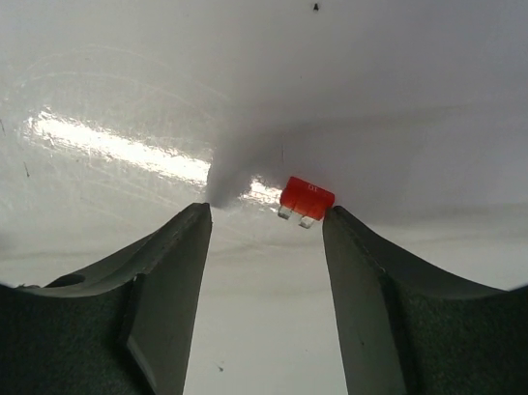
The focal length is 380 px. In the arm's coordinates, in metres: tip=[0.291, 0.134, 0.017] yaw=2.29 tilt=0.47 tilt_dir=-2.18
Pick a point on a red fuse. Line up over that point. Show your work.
Red fuse: at (304, 198)
Going straight down, the gripper lands at: (261, 206)
Gap right in the image ≈ 0.017 m
Gap up in the image ≈ 0.005 m
Image right, in the arm's axes = (cos(yaw), sin(yaw)) = (cos(2.29), sin(2.29)) = (-0.659, 0.752)
Image up, in the arm's axes = (-sin(yaw), cos(yaw)) = (-0.752, -0.659)
Move = gap right × image right + gap up × image up = 0.017 × (-0.659, 0.752) + 0.005 × (-0.752, -0.659) = (-0.015, 0.009) m
New position = tip + move = (0.291, 0.134) + (-0.015, 0.009) = (0.276, 0.143) m
Distance to move = √((-0.015)² + 0.009²) = 0.017 m
Lined up to begin with (within 0.02 m)? 0.017 < 0.02, so yes
